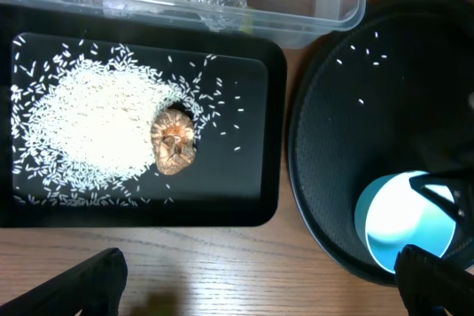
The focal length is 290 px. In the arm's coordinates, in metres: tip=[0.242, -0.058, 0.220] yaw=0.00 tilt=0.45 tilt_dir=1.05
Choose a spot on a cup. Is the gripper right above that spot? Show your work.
Cup: at (398, 218)
Going straight down, the gripper lands at: (212, 176)
Error right in the image ~ 0.231 m
Error up in the image ~ -0.057 m
Image right, in the arm's axes = (cos(yaw), sin(yaw)) = (cos(0.00), sin(0.00)) = (1.000, 0.000)
Image up, in the arm's axes = (-sin(yaw), cos(yaw)) = (0.000, 1.000)
Move = error right * image right + error up * image up = 0.231 * (1.000, 0.000) + (-0.057) * (0.000, 1.000) = (0.231, -0.057) m
Goal = tip + move = (0.242, -0.058) + (0.231, -0.057) = (0.473, -0.115) m
Length of the move = sqrt(0.231**2 + (-0.057)**2) = 0.238 m
Lined up (within 0.02 m)? 0.238 >= 0.02, so no
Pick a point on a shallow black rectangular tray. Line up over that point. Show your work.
Shallow black rectangular tray: at (225, 190)
Going straight down, the gripper lands at: (212, 176)
Error right in the image ~ 0.014 m
Error up in the image ~ -0.016 m
Image right, in the arm's axes = (cos(yaw), sin(yaw)) = (cos(0.00), sin(0.00)) = (1.000, 0.000)
Image up, in the arm's axes = (-sin(yaw), cos(yaw)) = (0.000, 1.000)
Move = error right * image right + error up * image up = 0.014 * (1.000, 0.000) + (-0.016) * (0.000, 1.000) = (0.014, -0.016) m
Goal = tip + move = (0.242, -0.058) + (0.014, -0.016) = (0.256, -0.074) m
Length of the move = sqrt(0.014**2 + (-0.016)**2) = 0.021 m
Already lined up (within 0.02 m)? 0.021 >= 0.02, so no
